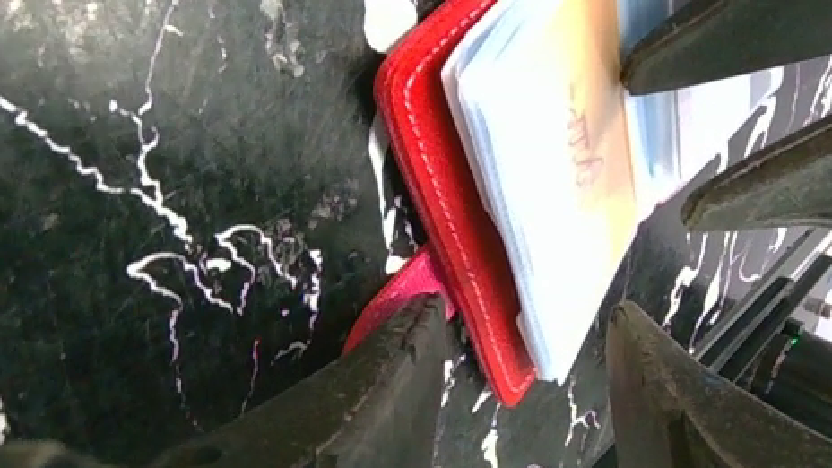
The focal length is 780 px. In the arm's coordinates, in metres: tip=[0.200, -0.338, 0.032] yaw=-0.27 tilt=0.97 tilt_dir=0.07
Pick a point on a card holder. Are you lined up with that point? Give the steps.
Card holder: pixel (425, 162)
Going straight down, the gripper lands at: (469, 288)
Offset right in the image ≈ -0.008 m
Offset up in the image ≈ 0.032 m
Image right, in the arm's axes = (cos(yaw), sin(yaw)) = (cos(-0.27), sin(-0.27)) = (0.964, -0.267)
Image up, in the arm's axes = (-sin(yaw), cos(yaw)) = (0.267, 0.964)
Move = offset right · image right + offset up · image up = -0.008 · (0.964, -0.267) + 0.032 · (0.267, 0.964) = (0.001, 0.033) m
New position = tip + move = (0.200, -0.338) + (0.001, 0.033) = (0.201, -0.305) m
Length of the move = √(0.001² + 0.033²) = 0.033 m
Lined up (within 0.02 m)? 0.033 ≥ 0.02, so no
